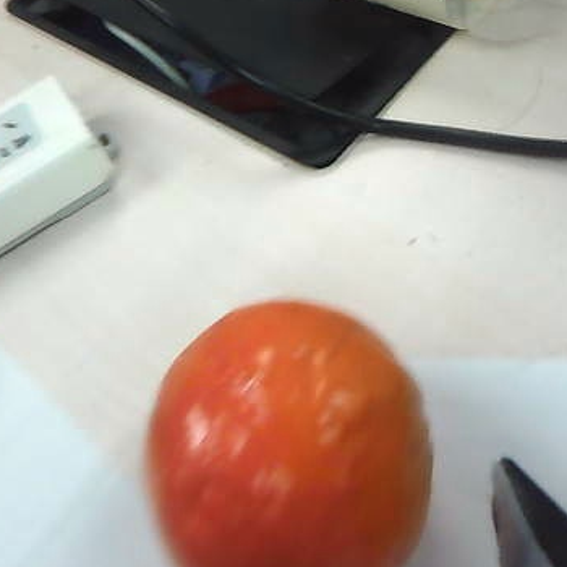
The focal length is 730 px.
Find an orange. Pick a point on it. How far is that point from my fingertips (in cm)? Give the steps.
Where the fingertips would meet: at (204, 467), depth ≈ 9.6 cm
Orange: at (290, 459), depth ≈ 16.5 cm
Ahead = object depth - fingertip depth = 16.5 - 9.6 = 6.9 cm
Right of the fingertips ≈ 1.3 cm
Down from the fingertips ≈ 2.5 cm
Total distance = sqrt(ahead^2 + right^2 + down^2) = sqrt(6.9^2 + 1.3^2 + 2.5^2) = 7.5 cm
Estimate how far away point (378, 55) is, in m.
0.328
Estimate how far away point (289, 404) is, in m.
0.170
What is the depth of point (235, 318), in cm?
19.8
